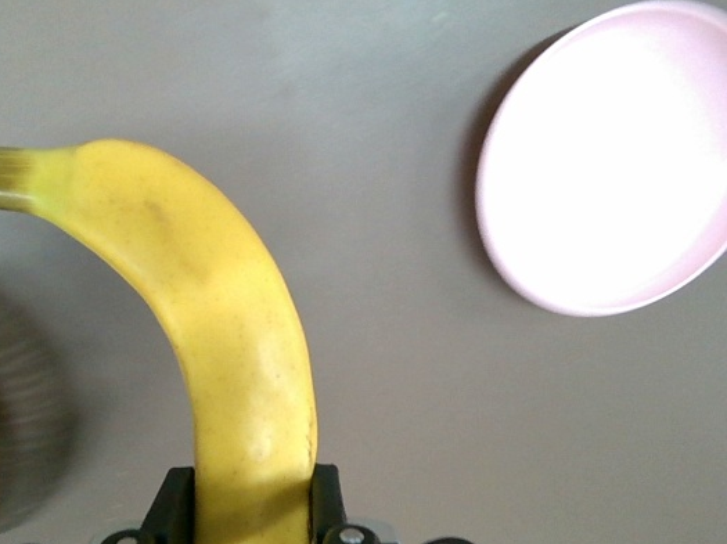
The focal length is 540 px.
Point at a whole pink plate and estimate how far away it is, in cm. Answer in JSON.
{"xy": [608, 158], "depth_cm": 35.5}
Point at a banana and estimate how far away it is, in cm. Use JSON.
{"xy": [227, 310], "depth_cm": 14.0}
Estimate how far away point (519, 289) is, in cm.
36.9
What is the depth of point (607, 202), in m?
0.36
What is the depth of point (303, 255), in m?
0.37
